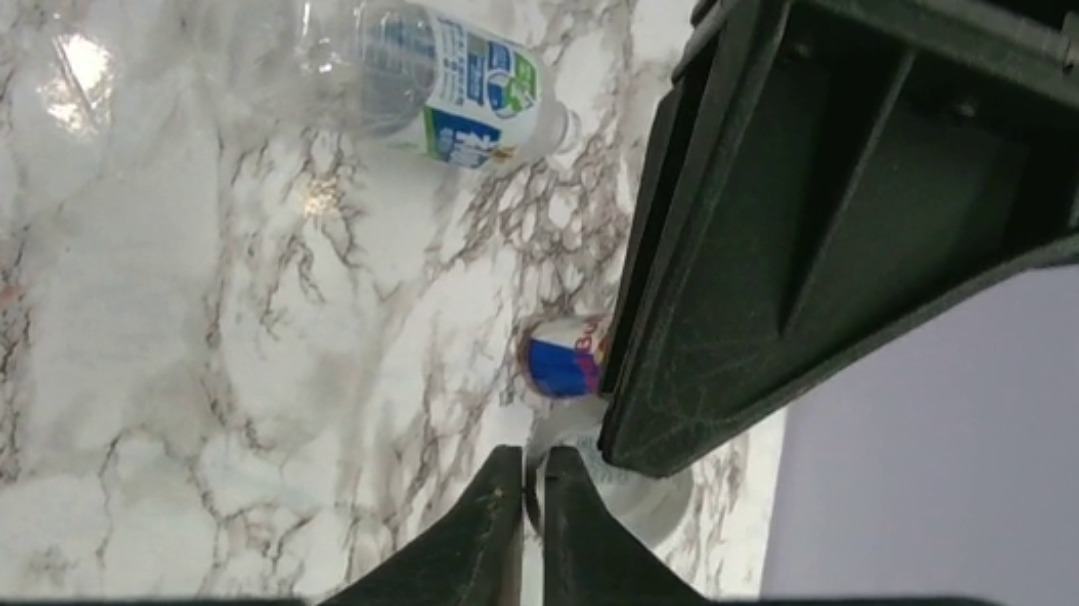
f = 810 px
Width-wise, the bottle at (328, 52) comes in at 67 millimeters.
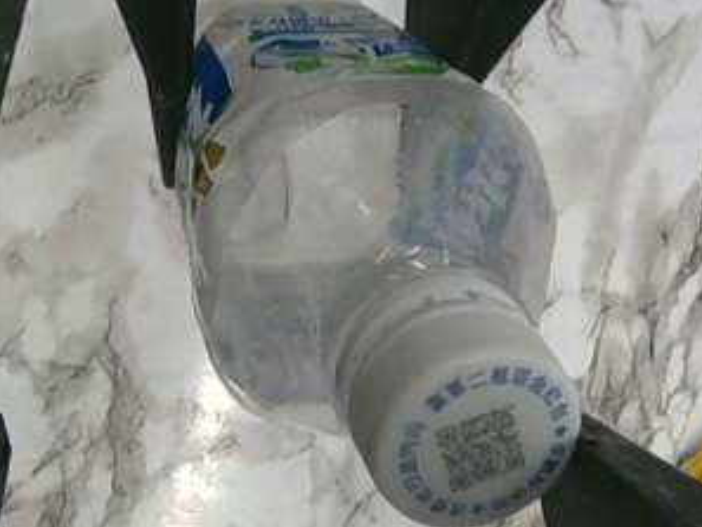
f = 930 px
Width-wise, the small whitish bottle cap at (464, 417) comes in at 28 millimeters.
